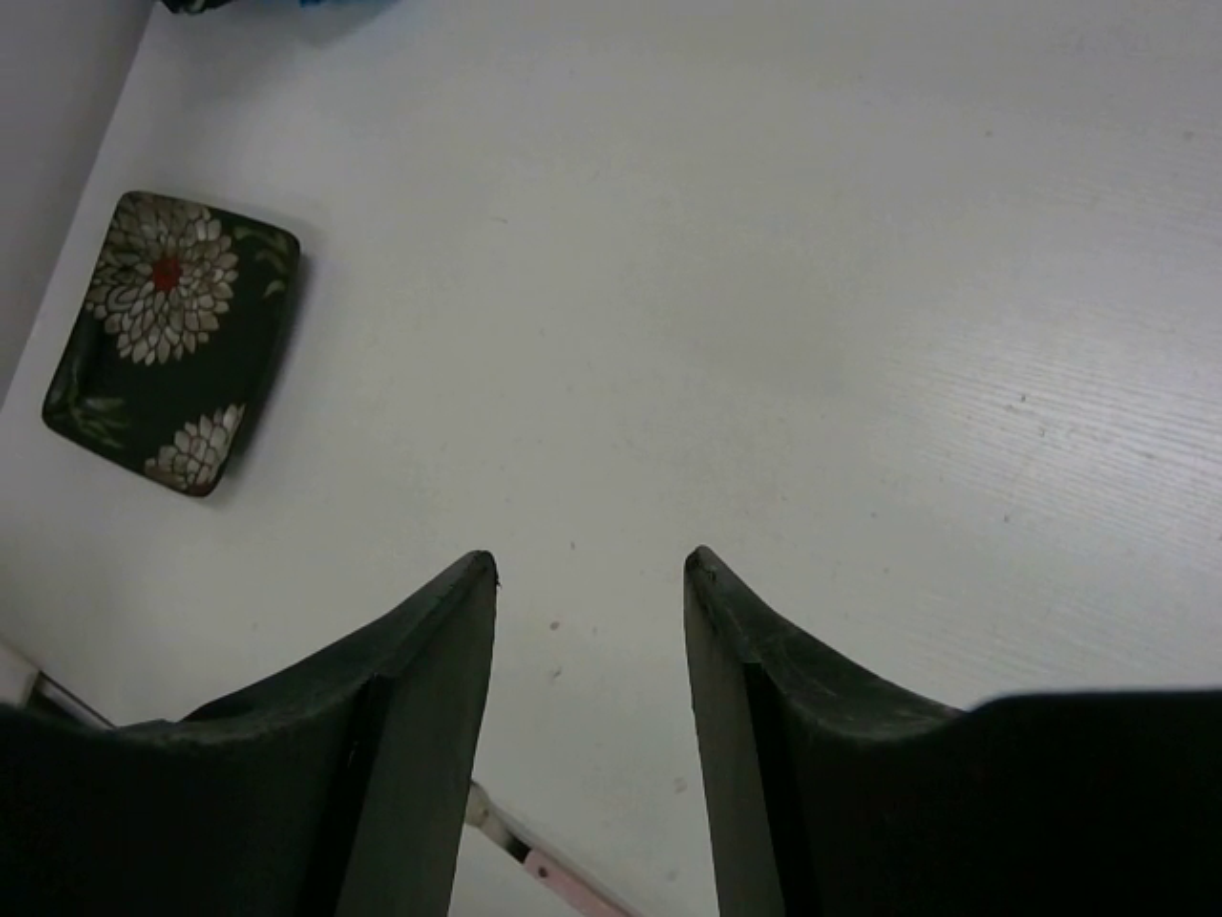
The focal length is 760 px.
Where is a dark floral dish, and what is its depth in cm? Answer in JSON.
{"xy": [163, 371], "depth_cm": 54.3}
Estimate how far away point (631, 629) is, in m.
0.410
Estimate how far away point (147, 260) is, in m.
0.556
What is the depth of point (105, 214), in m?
0.603
